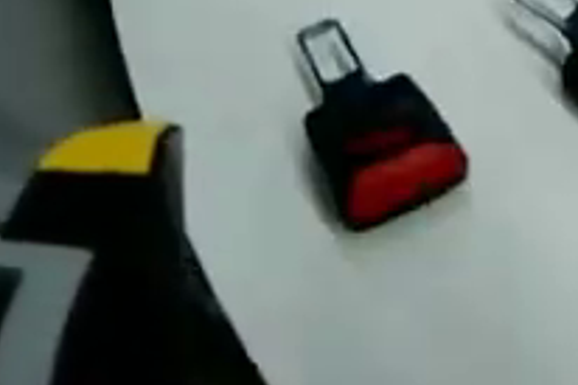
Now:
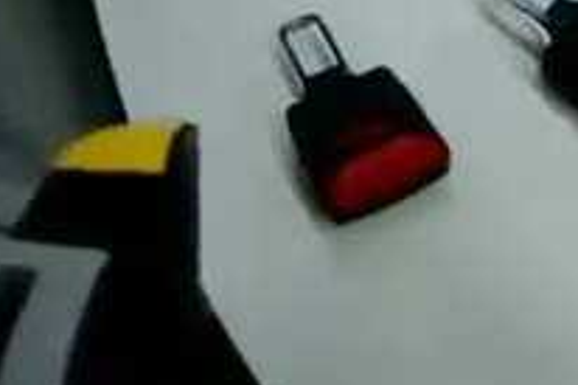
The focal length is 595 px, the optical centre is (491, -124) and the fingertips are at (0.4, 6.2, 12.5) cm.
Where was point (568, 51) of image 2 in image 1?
out of view
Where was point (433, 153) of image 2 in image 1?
[451, 160]
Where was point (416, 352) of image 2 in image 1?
[429, 363]
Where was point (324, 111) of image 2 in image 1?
[342, 117]
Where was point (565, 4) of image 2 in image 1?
out of view
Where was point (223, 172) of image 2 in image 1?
[238, 179]
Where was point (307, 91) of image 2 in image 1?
[325, 97]
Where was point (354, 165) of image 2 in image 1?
[371, 172]
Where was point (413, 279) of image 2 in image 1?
[429, 289]
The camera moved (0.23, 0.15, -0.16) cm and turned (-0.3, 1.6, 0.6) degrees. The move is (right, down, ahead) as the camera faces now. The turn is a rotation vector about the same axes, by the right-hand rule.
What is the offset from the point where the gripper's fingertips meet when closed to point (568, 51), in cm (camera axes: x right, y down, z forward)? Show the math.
Match in image 1: out of view, so can't triangulate
Depth by eye ≈ 22.8 cm
Right of the camera ≈ 3.0 cm
Down from the camera ≈ 7.0 cm
From the fingertips = (right, down, depth) − fingertips = (3.0, 7.0, 22.8) − (0.4, 6.2, 12.5) = (2.6, 0.8, 10.3) cm
Between the fingers? no
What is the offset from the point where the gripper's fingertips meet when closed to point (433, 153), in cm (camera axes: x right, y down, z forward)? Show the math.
Match in image 1: (451, 160)
Lens distortion: too large to triangulate
Depth by eye ≈ 19.4 cm
Right of the camera ≈ -2.1 cm
Down from the camera ≈ 9.8 cm
From the fingertips = (right, down, depth) − fingertips = (-2.1, 9.8, 19.4) − (0.4, 6.2, 12.5) = (-2.5, 3.6, 6.9) cm
Between the fingers? no
